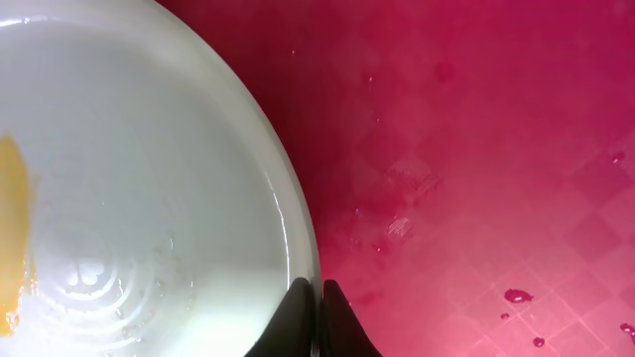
> The plate at [130, 178]: lateral and vertical shift needed to align the TCP?
Options: right: 6.3cm; down: 2.5cm | right: 6.3cm; up: 2.5cm | left: 6.3cm; up: 2.5cm | left: 6.3cm; down: 2.5cm
left: 6.3cm; up: 2.5cm
> The wet tray at [476, 149]: lateral and vertical shift needed to align the TCP?
Options: right: 4.8cm; down: 3.9cm | right: 4.8cm; up: 3.9cm | left: 4.8cm; down: 3.9cm | left: 4.8cm; up: 3.9cm
right: 4.8cm; up: 3.9cm
> Please estimate how far the wet tray at [476, 149] lies ahead of the gripper tips along its pointing axis.
Options: 1.9cm | 3.1cm
1.9cm
